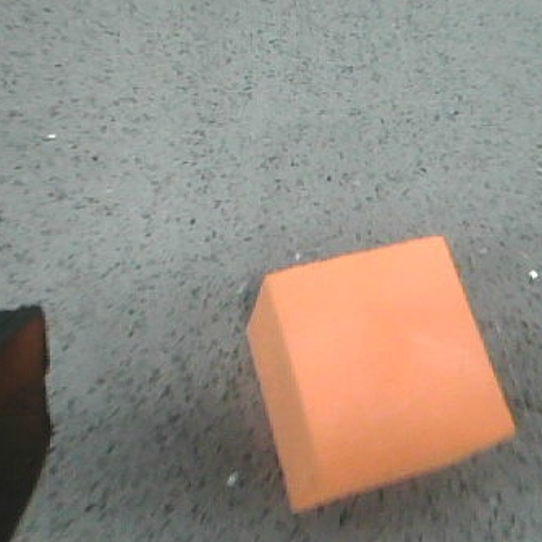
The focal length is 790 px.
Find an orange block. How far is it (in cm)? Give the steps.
Position in the image: (382, 393)
Endpoints: (337, 257), (406, 477)
Span in the image = sqrt((406 - 337)^2 + (477 - 257)^2) = 231 px
Real span: about 6.5 cm
Distance from the camera = focal length * real span / span in the image = 790 * 6.5 / 231 = 22.2 cm
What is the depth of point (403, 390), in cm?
22.5
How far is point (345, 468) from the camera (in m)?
0.21
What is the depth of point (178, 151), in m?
0.32
